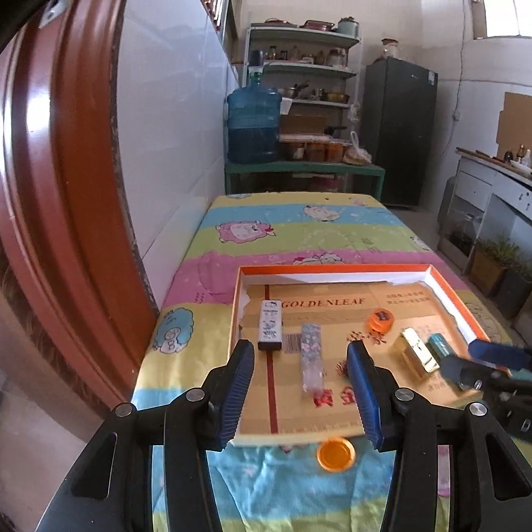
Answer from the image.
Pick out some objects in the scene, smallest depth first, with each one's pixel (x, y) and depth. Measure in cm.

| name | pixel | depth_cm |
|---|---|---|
| orange round cap | [337, 454] | 17.4 |
| white and black eraser | [270, 326] | 26.9 |
| orange round cap | [381, 320] | 28.9 |
| blue water jug | [253, 120] | 100.9 |
| green plant | [505, 252] | 111.8 |
| green metal shelf | [284, 67] | 162.3 |
| black refrigerator | [398, 104] | 169.9 |

